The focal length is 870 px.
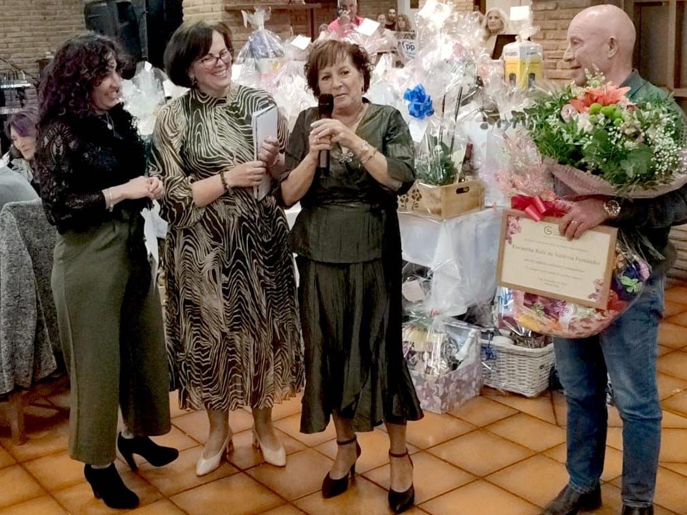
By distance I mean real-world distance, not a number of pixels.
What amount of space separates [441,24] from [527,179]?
1.88 m

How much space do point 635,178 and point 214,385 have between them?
149 centimetres

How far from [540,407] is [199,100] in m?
1.78

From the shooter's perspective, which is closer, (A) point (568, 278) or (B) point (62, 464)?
(A) point (568, 278)

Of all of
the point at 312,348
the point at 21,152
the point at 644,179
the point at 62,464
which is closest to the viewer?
the point at 644,179

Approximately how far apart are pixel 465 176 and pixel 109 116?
151 centimetres

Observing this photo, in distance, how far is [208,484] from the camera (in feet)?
9.46

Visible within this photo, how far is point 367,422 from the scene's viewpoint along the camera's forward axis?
250cm

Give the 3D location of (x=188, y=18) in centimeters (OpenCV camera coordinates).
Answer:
(-134, -206, 748)

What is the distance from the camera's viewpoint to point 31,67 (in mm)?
13365

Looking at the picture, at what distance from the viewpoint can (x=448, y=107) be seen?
11.6 ft

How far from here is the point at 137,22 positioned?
24.7 ft

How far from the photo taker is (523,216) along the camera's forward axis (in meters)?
2.24

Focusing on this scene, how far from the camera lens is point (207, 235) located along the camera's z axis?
2679 mm

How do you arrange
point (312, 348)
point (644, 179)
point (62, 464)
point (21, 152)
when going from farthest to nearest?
point (21, 152), point (62, 464), point (312, 348), point (644, 179)

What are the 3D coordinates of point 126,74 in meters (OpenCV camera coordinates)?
(-0.66, -0.56, 2.64)

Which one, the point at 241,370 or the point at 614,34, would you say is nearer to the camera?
the point at 614,34

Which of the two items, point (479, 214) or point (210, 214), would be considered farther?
point (479, 214)

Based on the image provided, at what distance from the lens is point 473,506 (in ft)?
8.70

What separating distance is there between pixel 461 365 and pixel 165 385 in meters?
1.21

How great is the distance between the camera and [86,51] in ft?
8.16

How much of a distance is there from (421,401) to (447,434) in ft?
0.80

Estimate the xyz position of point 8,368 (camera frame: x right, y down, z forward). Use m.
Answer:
(-1.24, 0.41, 3.20)
